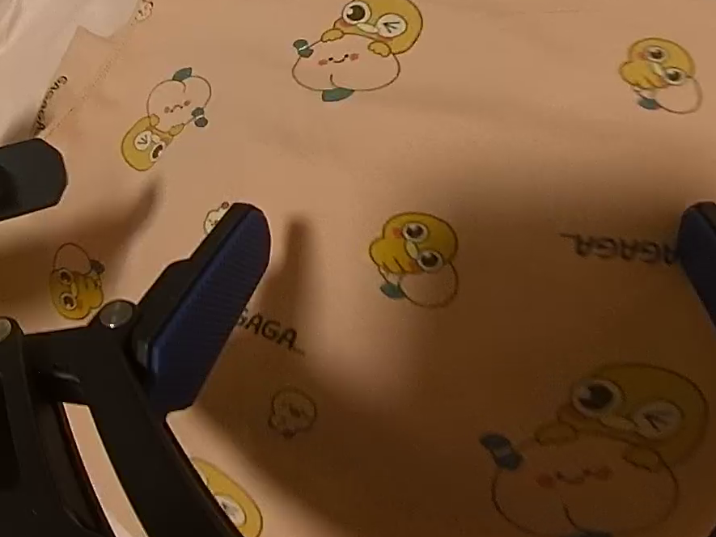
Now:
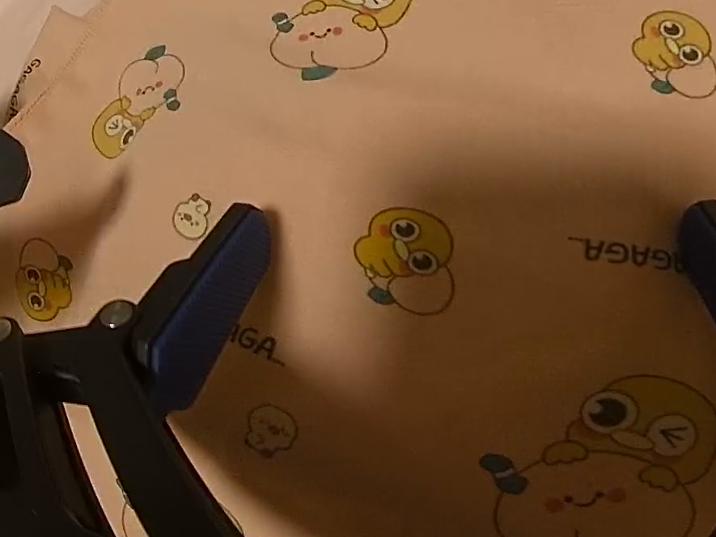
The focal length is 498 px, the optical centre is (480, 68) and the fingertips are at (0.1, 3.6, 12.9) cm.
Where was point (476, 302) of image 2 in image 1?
[477, 295]
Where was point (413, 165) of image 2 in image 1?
[423, 174]
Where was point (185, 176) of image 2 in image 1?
[216, 187]
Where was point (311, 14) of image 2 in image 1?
[330, 41]
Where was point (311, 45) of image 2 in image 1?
[329, 69]
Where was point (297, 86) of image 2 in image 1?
[318, 107]
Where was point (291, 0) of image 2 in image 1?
[311, 28]
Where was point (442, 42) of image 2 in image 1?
[449, 66]
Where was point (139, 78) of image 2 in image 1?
[167, 97]
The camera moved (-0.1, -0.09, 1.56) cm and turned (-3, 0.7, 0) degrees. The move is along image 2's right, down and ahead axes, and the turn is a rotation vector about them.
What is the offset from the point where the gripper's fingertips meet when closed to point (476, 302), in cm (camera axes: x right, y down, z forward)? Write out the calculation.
Same point in image 1: (477, 295)
Lens distortion: large, but it has little effect on this depth
Corrected for the turn = (477, 295) rotated by (3, -0.7, 0) degrees = (471, 264)
Parallax in y = 264 − 302 = -38 px
Pixels from centre = 264 − 68 = 196 px
Depth = (focal length × move down − pixels from centre × move ahead) ÷ parallax = (498 × (-0.09) − 196 × 1.56) ÷ (-38) = (-44.82 − 305.76) ÷ (-38) = -350.58 ÷ (-38) = 9.2 cm
Right of the camera ≈ -0.1 cm
Down from the camera ≈ 4.7 cm
Offset = (right, down, depth) − fingertips = (-0.1, 4.7, 9.2) − (0.1, 3.6, 12.9) = (-0.2, 1.1, -3.7) cm
Would closing now pinch that exact spot? maybe
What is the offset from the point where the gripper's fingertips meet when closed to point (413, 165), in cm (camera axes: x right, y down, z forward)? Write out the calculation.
Same point in image 1: (423, 174)
Lens distortion: too large to triangulate
Depth ≈ 11.9 cm
Right of the camera = (x − centre x) × depth ÷ focal length = (413 − 480) × 11.9 ÷ 498 = -1.6 cm
Down from the camera = (y − centre y) × depth ÷ focal length = (165 − 68) × 11.9 ÷ 498 = 2.3 cm
Offset = (right, down, depth) − fingertips = (-1.6, 2.3, 11.9) − (0.1, 3.6, 12.9) = (-1.7, -1.3, -1.0) cm
Would closing now pinch that exact spot? maybe
